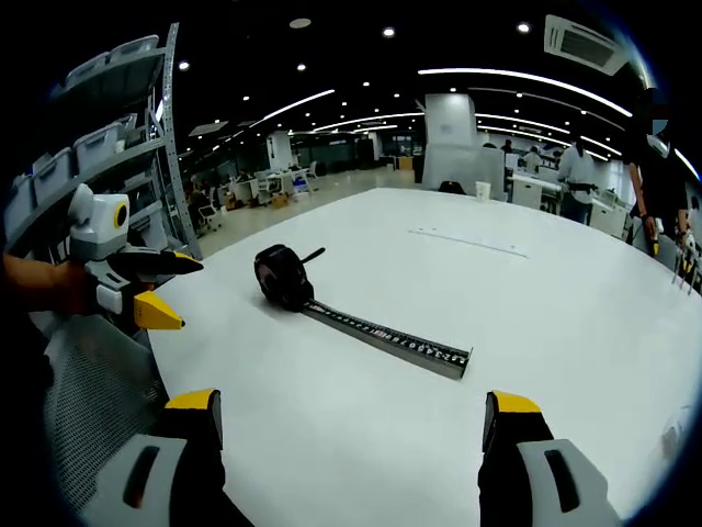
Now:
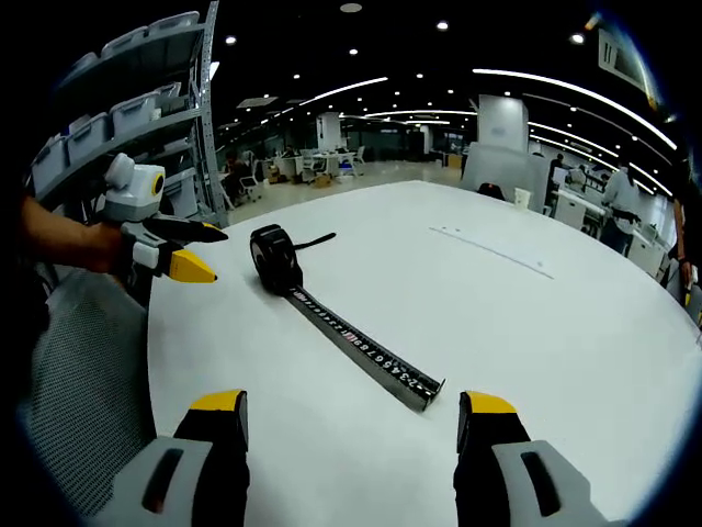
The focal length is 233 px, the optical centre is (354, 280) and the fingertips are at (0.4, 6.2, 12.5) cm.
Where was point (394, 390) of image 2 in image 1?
[430, 367]
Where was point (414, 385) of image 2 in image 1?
[448, 359]
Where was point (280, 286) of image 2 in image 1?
[293, 302]
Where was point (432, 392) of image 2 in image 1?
[464, 360]
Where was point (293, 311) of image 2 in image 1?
[314, 323]
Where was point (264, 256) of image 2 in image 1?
[276, 275]
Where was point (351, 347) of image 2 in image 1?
[383, 342]
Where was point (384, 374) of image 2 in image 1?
[419, 357]
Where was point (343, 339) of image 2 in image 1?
[374, 338]
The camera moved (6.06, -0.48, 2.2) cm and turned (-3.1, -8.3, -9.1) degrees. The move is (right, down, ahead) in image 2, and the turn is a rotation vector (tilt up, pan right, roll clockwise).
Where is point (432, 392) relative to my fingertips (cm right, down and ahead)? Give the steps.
Match in image 1: (464, 360)
Lens distortion: too large to triangulate
Depth ~ 16.7 cm
Right of the camera ~ 6.3 cm
Down from the camera ~ 9.1 cm
From the fingertips = (right, down, depth) - fingertips = (6.3, 9.1, 16.7) - (0.4, 6.2, 12.5) = (5.9, 2.9, 4.2) cm
Between the fingers? no
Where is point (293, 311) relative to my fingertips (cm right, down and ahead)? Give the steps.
Match in image 1: (314, 323)
Lens distortion: small
With the camera's turn undone = (314, 323) rotated by (3.1, 8.3, 9.1) degrees = (343, 305)
Disparity in x = 343 - 293 = 50 px
Pixels from centre = 343 - 354 = -11 px
Depth = (focal length * move right - pixels from centre * move ahead) / disparity = (233 * 6.06 - (-11) * 2.2) / 50 = (1411.98 - (-24.2)) / 50 = 1436.18 / 50 = 28.7 cm
Right of the camera ~ -7.8 cm
Down from the camera ~ 3.8 cm
From the fingertips = (right, down, depth) - fingertips = (-7.8, 3.8, 28.7) - (0.4, 6.2, 12.5) = (-8.2, -2.4, 16.2) cm
Between the fingers? no
